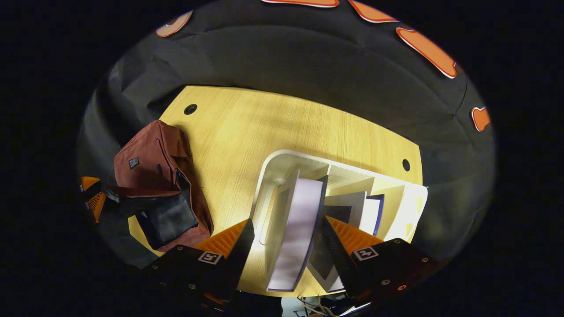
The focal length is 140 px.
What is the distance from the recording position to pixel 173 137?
259 millimetres

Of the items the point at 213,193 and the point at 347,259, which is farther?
the point at 213,193

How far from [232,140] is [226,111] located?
10.2 cm

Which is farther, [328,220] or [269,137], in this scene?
[269,137]

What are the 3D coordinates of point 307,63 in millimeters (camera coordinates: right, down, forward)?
(50, -224, 215)

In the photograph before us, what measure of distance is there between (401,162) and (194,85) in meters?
0.75

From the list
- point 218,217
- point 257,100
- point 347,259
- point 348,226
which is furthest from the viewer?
point 257,100

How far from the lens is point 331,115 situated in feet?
1.16

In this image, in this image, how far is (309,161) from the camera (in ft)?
0.61

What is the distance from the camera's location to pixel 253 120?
0.33m

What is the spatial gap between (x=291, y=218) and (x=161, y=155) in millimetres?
307

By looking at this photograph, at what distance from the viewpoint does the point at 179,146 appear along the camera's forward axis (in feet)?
0.88

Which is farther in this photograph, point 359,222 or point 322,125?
point 322,125

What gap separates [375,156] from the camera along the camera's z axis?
330 millimetres

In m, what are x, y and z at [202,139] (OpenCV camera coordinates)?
(-0.200, -0.061, 0.307)

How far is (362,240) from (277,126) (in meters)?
0.31

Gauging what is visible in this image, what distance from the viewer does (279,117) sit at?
0.34 m

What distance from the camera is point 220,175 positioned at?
0.29 meters

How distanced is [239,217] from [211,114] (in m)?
0.30

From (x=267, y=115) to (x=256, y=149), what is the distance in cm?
10.7

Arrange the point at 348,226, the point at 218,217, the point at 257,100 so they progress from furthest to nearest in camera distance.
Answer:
1. the point at 257,100
2. the point at 218,217
3. the point at 348,226

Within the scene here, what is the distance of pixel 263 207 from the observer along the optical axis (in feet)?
0.94

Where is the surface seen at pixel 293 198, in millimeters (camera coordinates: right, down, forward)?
(10, 39, 126)
